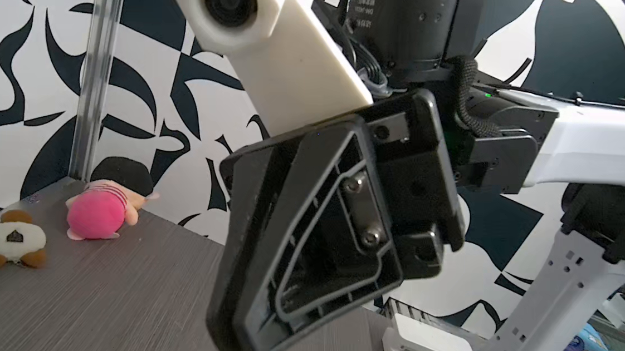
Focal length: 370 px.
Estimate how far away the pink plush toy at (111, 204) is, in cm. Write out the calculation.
Actual size ≈ 9.3 cm
Opposite edges: (110, 181), (113, 238)
Apparent size = √((113 − 110)² + (238 − 181)²) = 57 px
Distance from the camera = focal length × actual size ÷ apparent size = 370 × 9.3 ÷ 57 = 60.4 cm
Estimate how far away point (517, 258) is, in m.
0.754
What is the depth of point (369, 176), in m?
0.138
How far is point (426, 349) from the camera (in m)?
0.642
